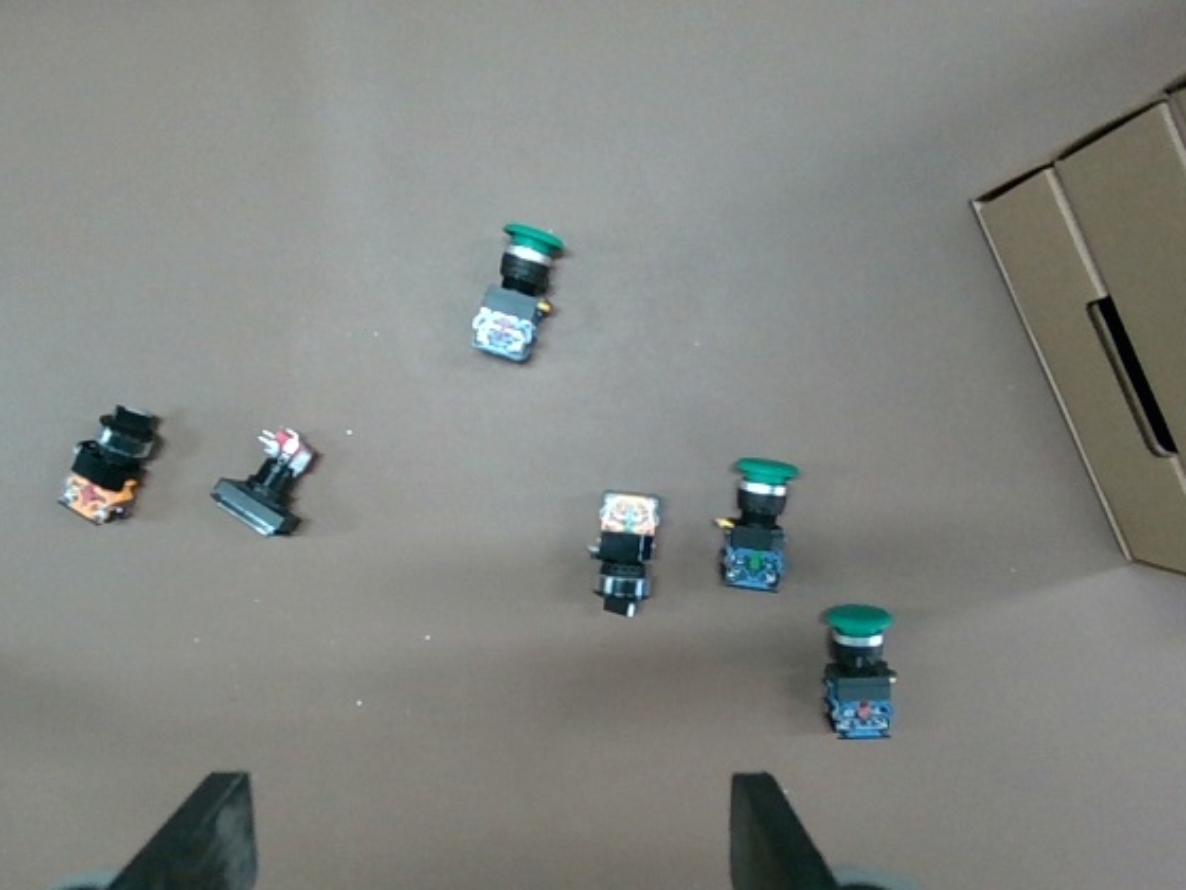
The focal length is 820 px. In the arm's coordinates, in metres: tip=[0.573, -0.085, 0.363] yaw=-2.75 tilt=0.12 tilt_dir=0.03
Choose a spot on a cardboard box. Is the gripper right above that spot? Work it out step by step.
Cardboard box: pixel (1098, 234)
Going straight down, the gripper lands at: (580, 561)
Gap right in the picture: about 0.257 m
Gap up in the picture: about 0.173 m
Picture right, in the arm's axes = (cos(yaw), sin(yaw)) = (cos(-2.75), sin(-2.75)) = (-0.924, -0.382)
Picture up, in the arm's axes = (-sin(yaw), cos(yaw)) = (0.382, -0.924)
Move = gap right * picture right + gap up * picture up = 0.257 * (-0.924, -0.382) + 0.173 * (0.382, -0.924) = (-0.171, -0.258) m
Target = tip + move = (0.573, -0.085) + (-0.171, -0.258) = (0.402, -0.343) m
Length of the move = sqrt((-0.171)^2 + (-0.258)^2) = 0.310 m
Lined up (within 0.02 m)? 0.310 >= 0.02, so no
